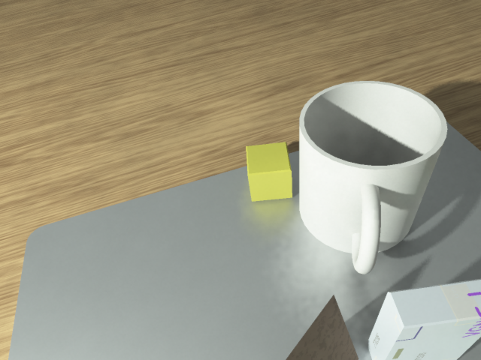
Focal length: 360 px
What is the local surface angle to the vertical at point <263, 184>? 0 deg
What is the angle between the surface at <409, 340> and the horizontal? 90 deg
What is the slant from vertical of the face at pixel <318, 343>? 20 deg
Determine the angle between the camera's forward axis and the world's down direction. 43 deg
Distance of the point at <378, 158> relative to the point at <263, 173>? 96 millimeters
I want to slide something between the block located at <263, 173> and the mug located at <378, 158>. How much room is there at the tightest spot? 7 millimeters
